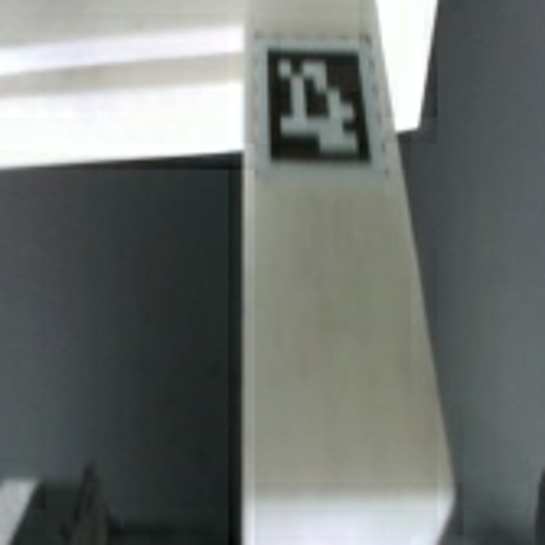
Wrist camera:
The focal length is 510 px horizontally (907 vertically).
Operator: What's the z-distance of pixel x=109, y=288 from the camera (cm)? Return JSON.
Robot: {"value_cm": 29.4}
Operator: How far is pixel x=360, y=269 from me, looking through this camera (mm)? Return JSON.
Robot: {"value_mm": 94}
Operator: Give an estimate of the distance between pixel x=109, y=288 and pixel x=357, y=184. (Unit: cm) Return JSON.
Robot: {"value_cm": 22.1}
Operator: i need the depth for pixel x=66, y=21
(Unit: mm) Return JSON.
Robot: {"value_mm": 184}
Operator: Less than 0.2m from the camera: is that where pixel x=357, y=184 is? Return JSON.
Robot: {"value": true}
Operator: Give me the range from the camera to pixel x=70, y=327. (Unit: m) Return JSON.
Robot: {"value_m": 0.312}
